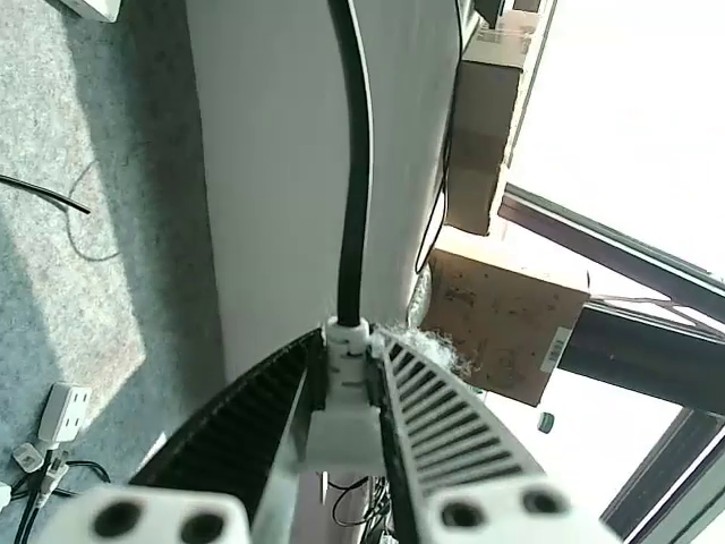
closer to camera: the surface at (146, 410) or the surface at (288, 370)?
Answer: the surface at (288, 370)
Along the viewing direction, how far away is the surface at (527, 215)? [centimetres]
Answer: approx. 108.7 cm
What's the depth to the surface at (693, 144)? [centimetres]
Answer: approx. 92.2 cm
Could you estimate how far the surface at (608, 423) is from the camera? [centimetres]
Answer: approx. 114.3 cm
Let me know the depth of the surface at (679, 34). [centimetres]
Answer: approx. 83.7 cm
